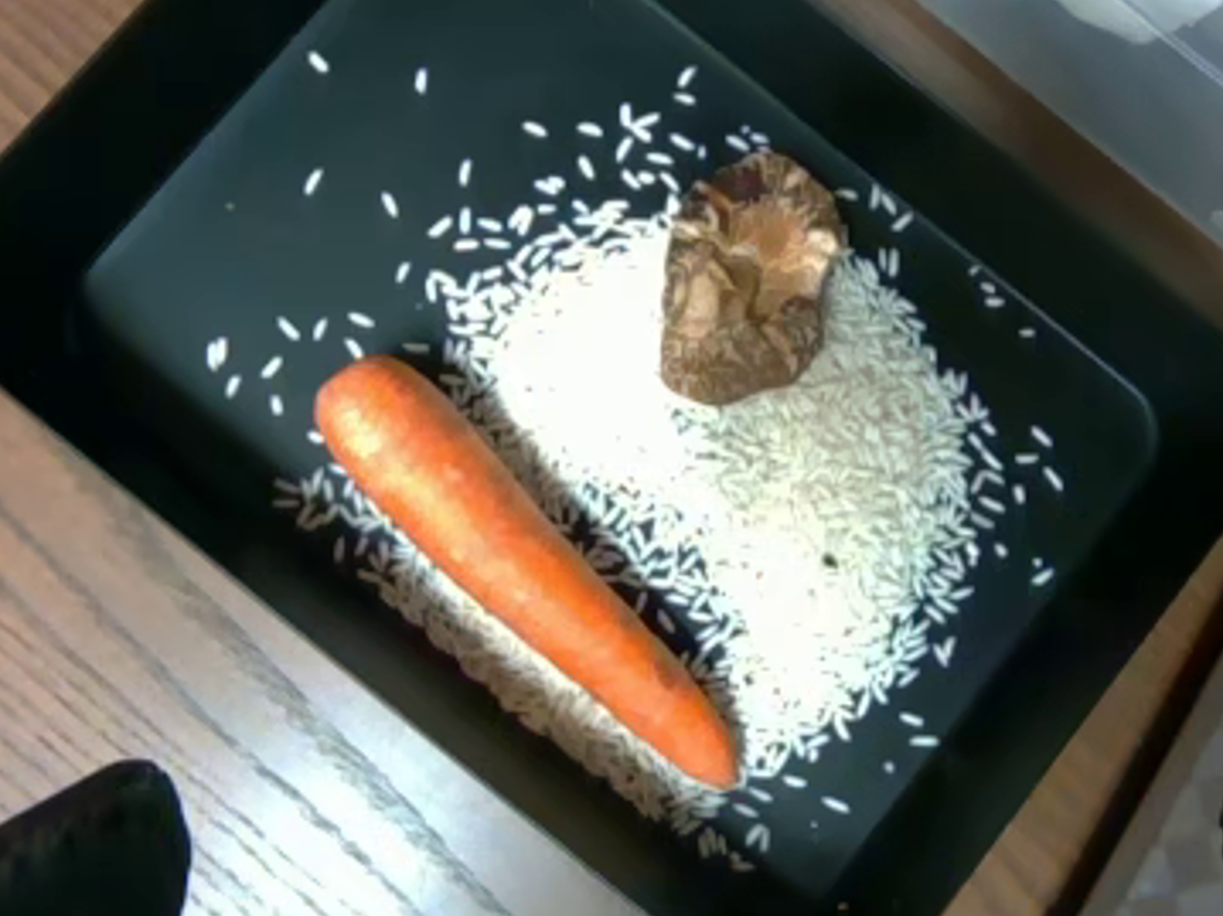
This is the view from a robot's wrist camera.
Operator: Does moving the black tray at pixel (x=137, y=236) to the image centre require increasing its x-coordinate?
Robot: Yes.
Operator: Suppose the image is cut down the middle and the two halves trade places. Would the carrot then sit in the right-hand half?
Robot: Yes.
